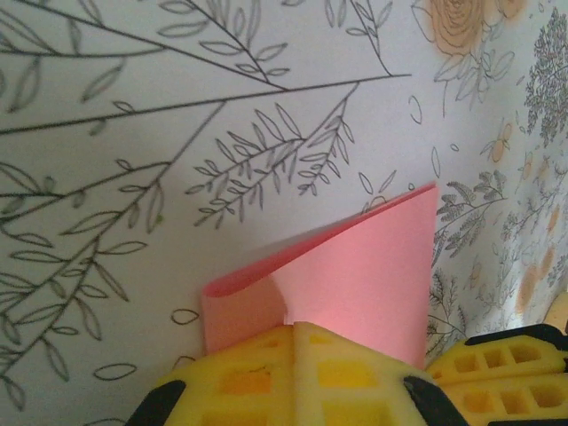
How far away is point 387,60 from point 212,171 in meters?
0.061

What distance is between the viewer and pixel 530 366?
13.8cm

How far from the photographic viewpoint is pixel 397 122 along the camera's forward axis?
0.342ft

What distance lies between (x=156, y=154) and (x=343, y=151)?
49mm

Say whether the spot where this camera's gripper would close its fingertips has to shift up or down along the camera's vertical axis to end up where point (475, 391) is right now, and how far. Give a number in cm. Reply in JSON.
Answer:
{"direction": "down", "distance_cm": 3.8}

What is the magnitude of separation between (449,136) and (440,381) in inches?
4.15

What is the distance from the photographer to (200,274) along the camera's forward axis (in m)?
0.072

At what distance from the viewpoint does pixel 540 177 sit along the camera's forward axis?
0.207 metres

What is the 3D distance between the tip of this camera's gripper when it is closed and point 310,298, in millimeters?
12

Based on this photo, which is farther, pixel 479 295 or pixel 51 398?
pixel 479 295

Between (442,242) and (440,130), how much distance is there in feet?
0.155

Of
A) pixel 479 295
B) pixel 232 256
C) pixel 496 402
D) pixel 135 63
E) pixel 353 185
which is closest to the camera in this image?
pixel 135 63

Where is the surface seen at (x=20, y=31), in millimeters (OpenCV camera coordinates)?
(-36, -25, 46)

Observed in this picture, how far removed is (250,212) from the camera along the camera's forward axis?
0.253ft

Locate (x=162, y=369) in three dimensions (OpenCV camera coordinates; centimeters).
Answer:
(-2.6, 3.3, 7.2)

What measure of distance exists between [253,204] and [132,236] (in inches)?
1.03

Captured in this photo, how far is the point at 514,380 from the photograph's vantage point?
137 millimetres

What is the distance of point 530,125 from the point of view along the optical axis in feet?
0.583

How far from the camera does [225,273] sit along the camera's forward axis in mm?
76

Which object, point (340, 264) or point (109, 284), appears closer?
point (109, 284)

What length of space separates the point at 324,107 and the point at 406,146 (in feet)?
0.130

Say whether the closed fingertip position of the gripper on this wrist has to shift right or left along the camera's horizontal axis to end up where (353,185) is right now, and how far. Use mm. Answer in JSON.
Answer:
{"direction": "right", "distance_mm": 17}

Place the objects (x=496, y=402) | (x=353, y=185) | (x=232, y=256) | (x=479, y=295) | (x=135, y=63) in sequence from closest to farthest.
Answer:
(x=135, y=63), (x=232, y=256), (x=353, y=185), (x=496, y=402), (x=479, y=295)

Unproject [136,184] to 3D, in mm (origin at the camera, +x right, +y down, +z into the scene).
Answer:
(-26, -5, 60)

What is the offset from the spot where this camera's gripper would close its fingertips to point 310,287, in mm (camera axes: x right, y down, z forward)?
(5, -14, 1)

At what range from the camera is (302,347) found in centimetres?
7.5

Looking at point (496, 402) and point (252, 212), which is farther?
point (496, 402)
